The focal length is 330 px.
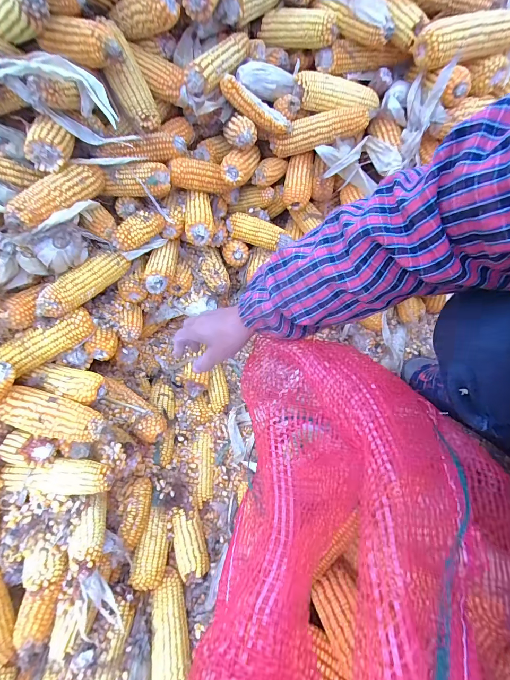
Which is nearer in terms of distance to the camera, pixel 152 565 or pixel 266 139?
pixel 152 565

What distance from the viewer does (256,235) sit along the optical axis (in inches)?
23.85

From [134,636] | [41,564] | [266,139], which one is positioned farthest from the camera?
[266,139]

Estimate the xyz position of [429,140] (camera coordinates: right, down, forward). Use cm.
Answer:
(26.4, -30.4, 49.6)

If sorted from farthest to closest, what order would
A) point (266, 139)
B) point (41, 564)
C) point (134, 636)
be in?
1. point (266, 139)
2. point (134, 636)
3. point (41, 564)

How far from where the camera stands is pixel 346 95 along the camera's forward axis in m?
0.50

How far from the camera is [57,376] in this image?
46.2 centimetres

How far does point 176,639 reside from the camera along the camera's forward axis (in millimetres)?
496

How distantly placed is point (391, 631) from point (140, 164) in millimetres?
578

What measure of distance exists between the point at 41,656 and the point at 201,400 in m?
0.41

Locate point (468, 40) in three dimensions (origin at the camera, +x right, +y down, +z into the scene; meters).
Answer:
(0.273, -0.386, 0.416)

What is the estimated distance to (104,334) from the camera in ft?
1.68

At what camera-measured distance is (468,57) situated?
434mm

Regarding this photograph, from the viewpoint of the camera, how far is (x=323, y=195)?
0.61 meters

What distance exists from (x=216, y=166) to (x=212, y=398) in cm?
42.5

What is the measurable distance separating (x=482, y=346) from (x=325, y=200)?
0.43 metres

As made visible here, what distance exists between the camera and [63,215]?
40.6 centimetres

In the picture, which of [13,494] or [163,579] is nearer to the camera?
[13,494]

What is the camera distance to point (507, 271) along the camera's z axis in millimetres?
254

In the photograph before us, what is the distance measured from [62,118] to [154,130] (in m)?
0.12

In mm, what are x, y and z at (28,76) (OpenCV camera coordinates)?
(-267, -311, 370)

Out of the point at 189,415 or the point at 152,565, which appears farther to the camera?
the point at 189,415

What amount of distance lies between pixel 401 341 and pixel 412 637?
0.55 m
